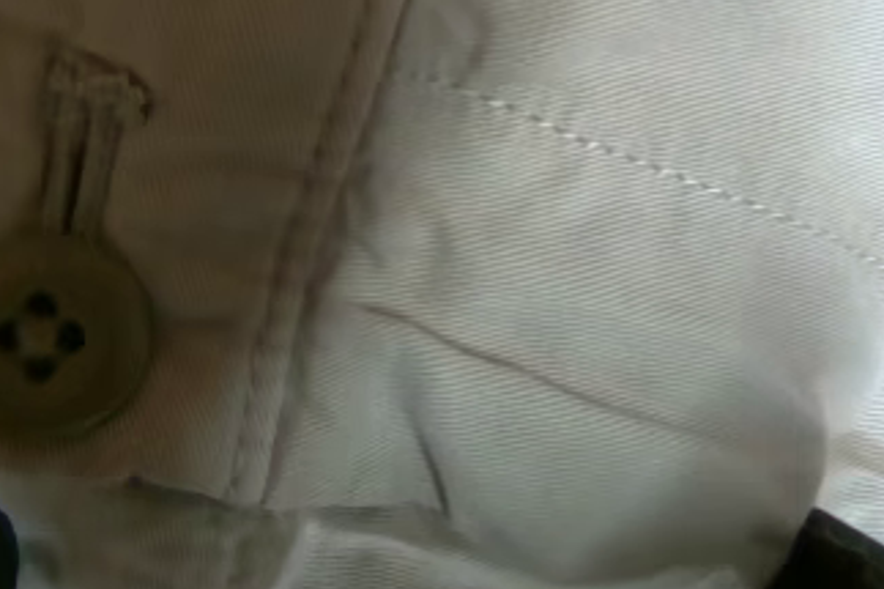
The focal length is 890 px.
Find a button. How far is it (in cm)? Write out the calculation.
Position in the image: (42, 316)
Opposite edges: (42, 236), (42, 436)
Span in the image = 436 − 236 = 200 px
True span ≈ 2.2 cm
Distance = focal length × true span ÷ span in the image = 890 × 2.2 ÷ 200 = 9.8 cm
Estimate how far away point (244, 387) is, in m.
0.10
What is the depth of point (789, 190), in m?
0.10
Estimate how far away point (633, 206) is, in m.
0.09
